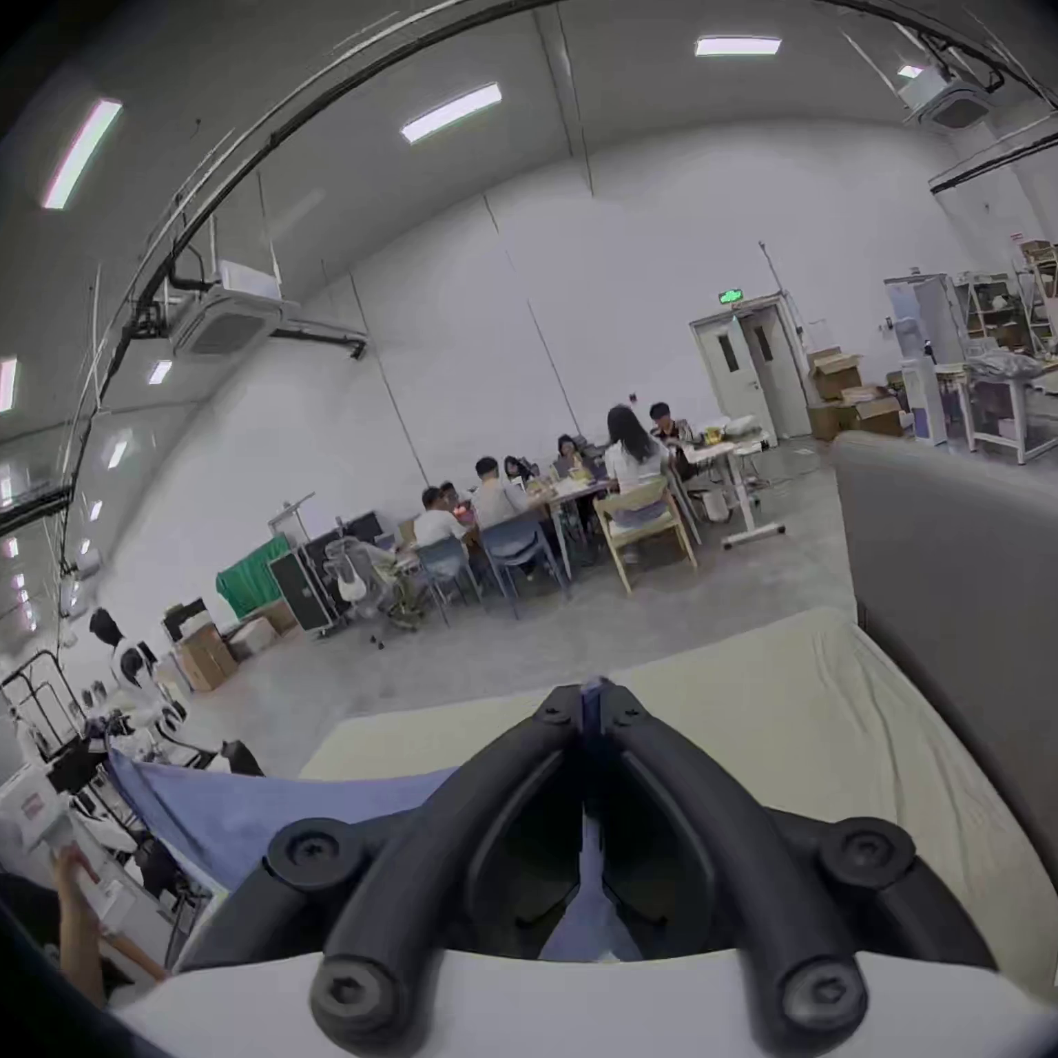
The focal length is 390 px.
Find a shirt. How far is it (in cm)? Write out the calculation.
Location: (497, 501)
Edge pixels: (473, 507), (522, 491)
Size in the image = √((522 - 473)² + (507 - 491)²) = 52 px
True size ≈ 41.9 cm
Depth = focal length · true size / size in the image = 390 · 41.9 / 52 = 314.2 cm
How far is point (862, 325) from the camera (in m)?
4.74
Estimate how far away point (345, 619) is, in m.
5.16
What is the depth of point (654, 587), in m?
2.76
